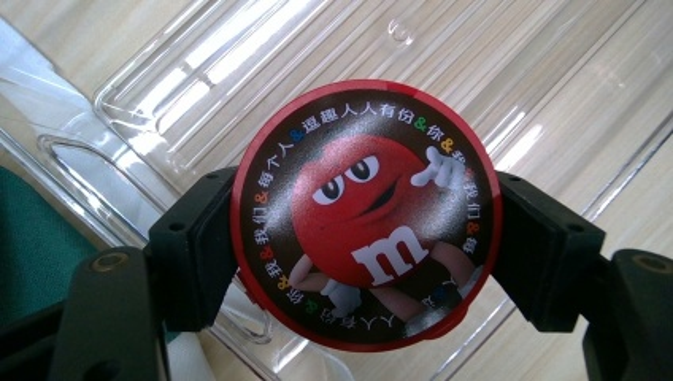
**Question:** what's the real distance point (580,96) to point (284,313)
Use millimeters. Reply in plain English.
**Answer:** Between point (580,96) and point (284,313), the distance is 190 mm.

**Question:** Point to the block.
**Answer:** This photo doesn't show any block.

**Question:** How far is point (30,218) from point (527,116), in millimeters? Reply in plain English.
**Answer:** distance from point (30,218) to point (527,116) is roughly 222 mm

